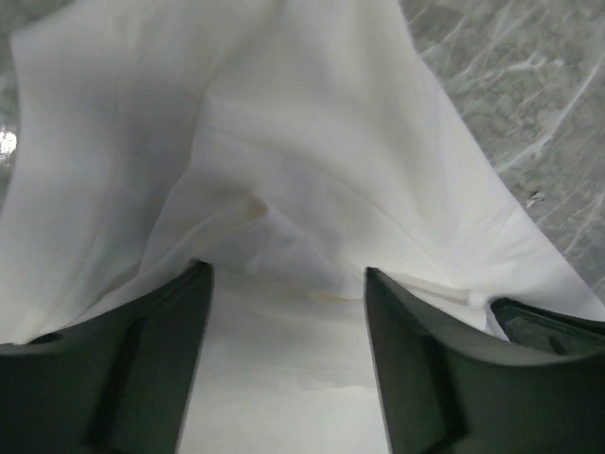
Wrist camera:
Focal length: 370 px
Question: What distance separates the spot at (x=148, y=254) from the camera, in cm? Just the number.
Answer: 14.2

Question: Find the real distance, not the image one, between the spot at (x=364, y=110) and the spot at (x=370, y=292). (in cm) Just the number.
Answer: 7.5

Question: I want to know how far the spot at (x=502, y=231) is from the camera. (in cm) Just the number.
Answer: 24.0

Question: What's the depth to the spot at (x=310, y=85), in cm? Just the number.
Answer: 14.0

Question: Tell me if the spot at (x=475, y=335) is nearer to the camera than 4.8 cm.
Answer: no

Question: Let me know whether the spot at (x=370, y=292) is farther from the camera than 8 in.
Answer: no

